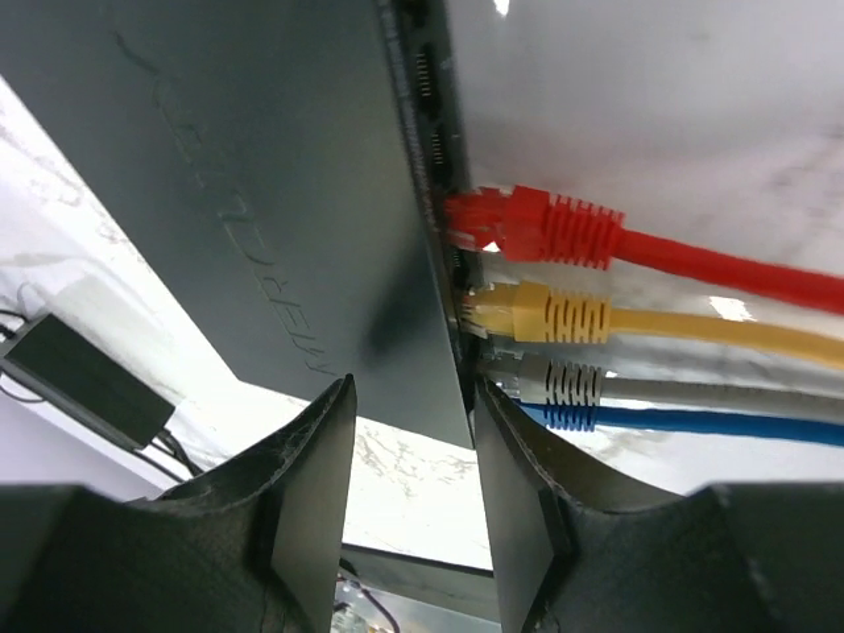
> In the photo, does the red plug at (547, 224) appear to the left of the hand? Reply YES or NO.
NO
> Give me the depth of the red plug at (547, 224). Tell me briefly.
Approximately 10.1 cm.
